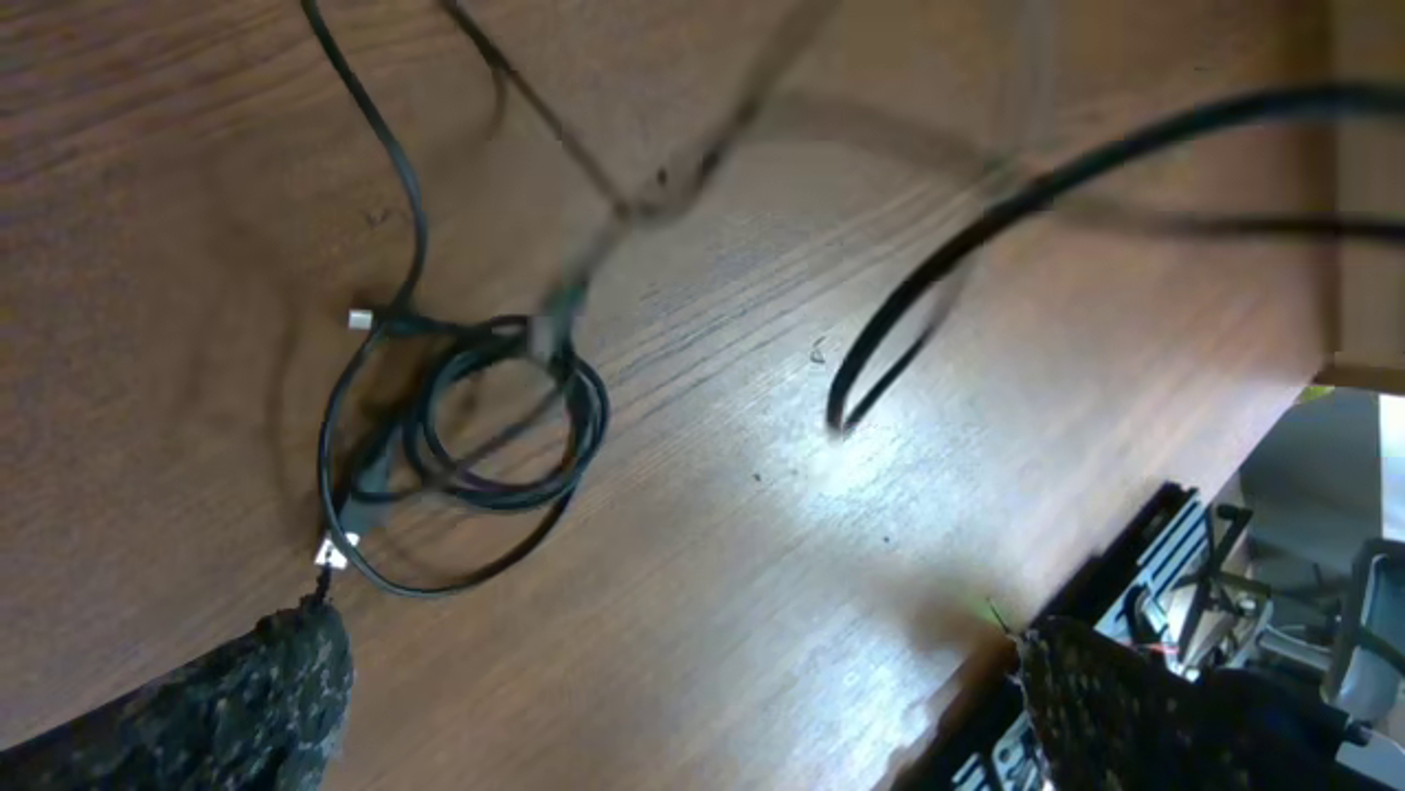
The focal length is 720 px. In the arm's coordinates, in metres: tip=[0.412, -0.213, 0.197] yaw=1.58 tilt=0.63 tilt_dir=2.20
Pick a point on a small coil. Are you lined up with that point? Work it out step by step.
Small coil: at (466, 440)
Where the gripper would land if lowered vertically: (421, 433)
Offset right in the picture ≈ 0.017 m
Offset up in the picture ≈ -0.004 m
Picture right, in the arm's axes = (cos(yaw), sin(yaw)) = (cos(1.58), sin(1.58)) = (-0.009, 1.000)
Picture up, in the arm's axes = (-sin(yaw), cos(yaw)) = (-1.000, -0.009)
Move = offset right × picture right + offset up × picture up = 0.017 × (-0.009, 1.000) + (-0.004) × (-1.000, -0.009) = (0.004, 0.017) m
New position = tip + move = (0.412, -0.213) + (0.004, 0.017) = (0.416, -0.196) m
Length of the move = √(0.004² + 0.017²) = 0.017 m
Lined up (within 0.02 m)? 0.017 < 0.02, so yes
